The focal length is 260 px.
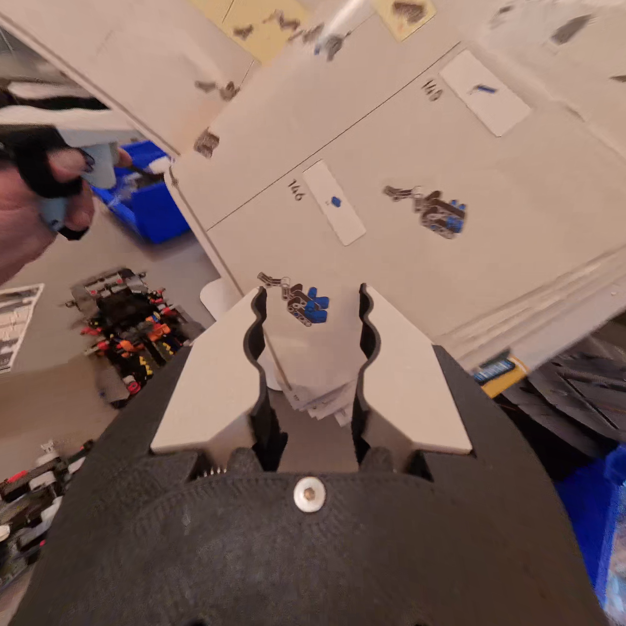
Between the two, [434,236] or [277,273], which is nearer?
[434,236]

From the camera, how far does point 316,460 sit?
0.879ft

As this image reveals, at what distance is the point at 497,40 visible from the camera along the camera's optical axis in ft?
0.448

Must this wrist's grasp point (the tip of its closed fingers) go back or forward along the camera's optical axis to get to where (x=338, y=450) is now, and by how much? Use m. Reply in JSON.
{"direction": "forward", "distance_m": 0.122}

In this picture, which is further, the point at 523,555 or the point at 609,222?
the point at 609,222

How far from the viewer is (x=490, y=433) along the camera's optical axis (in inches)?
2.54

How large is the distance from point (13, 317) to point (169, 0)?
1.418ft

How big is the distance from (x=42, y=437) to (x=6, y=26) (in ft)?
1.145

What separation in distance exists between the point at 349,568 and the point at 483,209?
0.501ft

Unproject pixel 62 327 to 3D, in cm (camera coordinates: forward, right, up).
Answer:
(36.3, -34.6, -2.0)

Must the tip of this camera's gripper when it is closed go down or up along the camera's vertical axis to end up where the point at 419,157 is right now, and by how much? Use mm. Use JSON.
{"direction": "up", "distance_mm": 72}

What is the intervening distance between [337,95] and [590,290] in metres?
0.175

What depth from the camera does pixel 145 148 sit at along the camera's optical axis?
558 mm

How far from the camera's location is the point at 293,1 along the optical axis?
0.205 metres

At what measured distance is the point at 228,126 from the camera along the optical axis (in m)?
0.191

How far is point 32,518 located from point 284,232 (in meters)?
0.312

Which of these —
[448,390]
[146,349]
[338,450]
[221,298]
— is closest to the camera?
[448,390]

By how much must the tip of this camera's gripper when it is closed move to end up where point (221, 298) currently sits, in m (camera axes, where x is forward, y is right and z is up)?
(0.251, -0.141, 0.007)

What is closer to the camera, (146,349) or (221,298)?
(146,349)

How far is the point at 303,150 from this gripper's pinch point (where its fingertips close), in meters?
0.094

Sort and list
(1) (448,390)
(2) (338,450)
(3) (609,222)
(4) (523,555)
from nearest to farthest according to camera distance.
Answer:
(4) (523,555), (1) (448,390), (3) (609,222), (2) (338,450)

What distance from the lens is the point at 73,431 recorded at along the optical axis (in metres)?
0.277

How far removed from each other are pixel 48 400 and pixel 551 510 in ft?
1.404

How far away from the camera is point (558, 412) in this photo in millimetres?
214

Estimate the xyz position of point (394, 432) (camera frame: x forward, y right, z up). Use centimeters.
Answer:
(6.5, 2.0, -3.0)

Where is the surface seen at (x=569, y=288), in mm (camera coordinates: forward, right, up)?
(120, 117, 11)

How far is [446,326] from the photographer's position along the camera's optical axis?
0.138 meters
